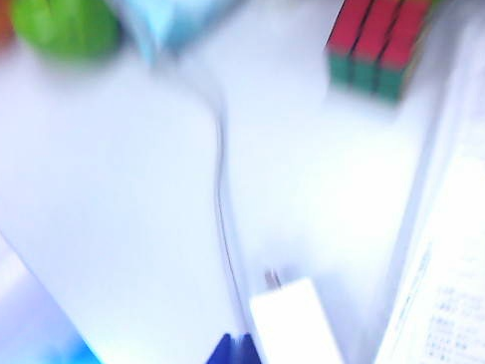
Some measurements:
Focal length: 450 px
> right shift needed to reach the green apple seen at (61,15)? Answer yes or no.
no
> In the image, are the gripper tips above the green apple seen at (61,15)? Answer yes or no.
No.
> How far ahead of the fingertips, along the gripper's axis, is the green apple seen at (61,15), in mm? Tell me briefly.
Roughly 293 millimeters ahead of the tips.
